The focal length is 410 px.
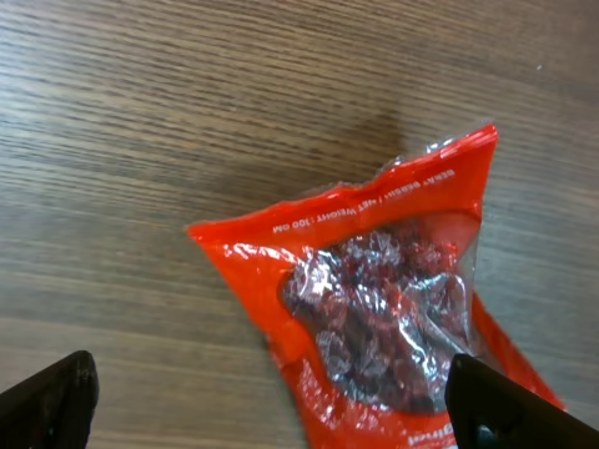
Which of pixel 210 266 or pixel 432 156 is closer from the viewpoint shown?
pixel 432 156

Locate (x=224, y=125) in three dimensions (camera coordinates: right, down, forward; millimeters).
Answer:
(-30, -39, 158)

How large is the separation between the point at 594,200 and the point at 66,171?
22.9 centimetres

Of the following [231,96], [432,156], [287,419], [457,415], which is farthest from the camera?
[287,419]

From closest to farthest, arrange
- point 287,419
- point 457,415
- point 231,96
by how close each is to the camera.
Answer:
point 457,415, point 231,96, point 287,419

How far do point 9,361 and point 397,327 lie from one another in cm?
15.6

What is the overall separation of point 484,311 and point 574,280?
4.8cm

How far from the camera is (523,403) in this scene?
0.071 meters

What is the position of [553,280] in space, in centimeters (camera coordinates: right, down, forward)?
(11.9, 2.6, 19.7)

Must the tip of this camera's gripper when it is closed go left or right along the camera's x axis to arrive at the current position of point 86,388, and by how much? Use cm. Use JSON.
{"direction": "left", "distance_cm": 4.1}

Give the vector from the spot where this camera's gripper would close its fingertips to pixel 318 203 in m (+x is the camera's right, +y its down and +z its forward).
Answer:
(0.013, -0.041, 0.039)

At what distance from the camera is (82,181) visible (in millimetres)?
151

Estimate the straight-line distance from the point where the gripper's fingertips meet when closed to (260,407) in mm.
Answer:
100

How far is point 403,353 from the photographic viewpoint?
0.147 metres

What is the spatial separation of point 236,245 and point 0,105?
103mm

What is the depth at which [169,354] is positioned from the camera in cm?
17.0

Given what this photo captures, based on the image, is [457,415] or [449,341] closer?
[457,415]

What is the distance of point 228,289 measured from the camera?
170 mm

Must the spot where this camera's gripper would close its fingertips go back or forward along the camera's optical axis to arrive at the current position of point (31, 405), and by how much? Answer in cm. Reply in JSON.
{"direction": "back", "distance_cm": 2.7}

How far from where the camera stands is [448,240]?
139mm

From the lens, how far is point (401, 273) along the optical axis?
5.55 inches

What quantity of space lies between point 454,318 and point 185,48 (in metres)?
0.140

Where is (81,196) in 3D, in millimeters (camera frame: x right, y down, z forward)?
(-85, -11, 152)

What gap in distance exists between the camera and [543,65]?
17.7 cm

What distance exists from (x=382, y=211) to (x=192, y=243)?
7.7cm

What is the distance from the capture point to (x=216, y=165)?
0.160m

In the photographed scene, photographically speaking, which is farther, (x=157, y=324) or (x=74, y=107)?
(x=157, y=324)
